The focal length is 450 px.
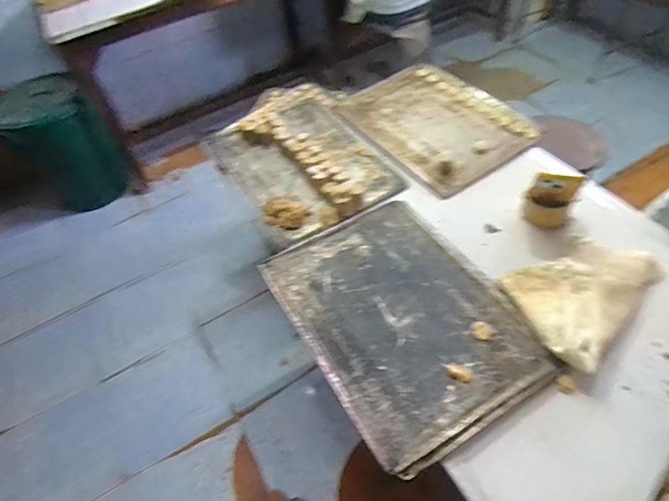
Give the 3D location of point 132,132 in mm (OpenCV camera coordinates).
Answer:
(-1176, -689, 2611)

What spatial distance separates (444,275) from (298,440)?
90.7 centimetres

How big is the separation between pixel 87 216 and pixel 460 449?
2.211m

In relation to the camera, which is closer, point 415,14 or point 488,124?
point 488,124

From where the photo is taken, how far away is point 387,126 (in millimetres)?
1187

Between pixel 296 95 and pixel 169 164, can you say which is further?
pixel 169 164

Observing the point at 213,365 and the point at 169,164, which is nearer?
the point at 213,365

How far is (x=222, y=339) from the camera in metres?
1.774

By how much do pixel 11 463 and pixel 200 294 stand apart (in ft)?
2.794

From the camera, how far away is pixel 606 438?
2.169ft

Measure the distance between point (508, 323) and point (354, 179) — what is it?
466 millimetres

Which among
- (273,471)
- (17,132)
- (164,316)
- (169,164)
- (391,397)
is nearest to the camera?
(391,397)

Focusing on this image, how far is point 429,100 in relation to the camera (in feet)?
4.001

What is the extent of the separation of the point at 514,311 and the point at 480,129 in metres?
0.521

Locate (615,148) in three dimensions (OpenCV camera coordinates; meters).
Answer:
(1.376, -0.503, 2.233)

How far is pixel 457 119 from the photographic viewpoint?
115.4cm

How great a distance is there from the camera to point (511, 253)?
2.887 feet

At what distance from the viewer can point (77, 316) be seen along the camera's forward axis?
196.6cm

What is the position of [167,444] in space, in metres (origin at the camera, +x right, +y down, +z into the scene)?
(-0.564, 0.658, 1.520)

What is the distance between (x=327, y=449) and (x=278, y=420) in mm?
202

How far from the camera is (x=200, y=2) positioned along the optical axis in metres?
1.966

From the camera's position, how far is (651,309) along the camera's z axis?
2.570ft

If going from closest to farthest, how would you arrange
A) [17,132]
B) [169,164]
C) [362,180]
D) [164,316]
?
[362,180] < [164,316] < [17,132] < [169,164]
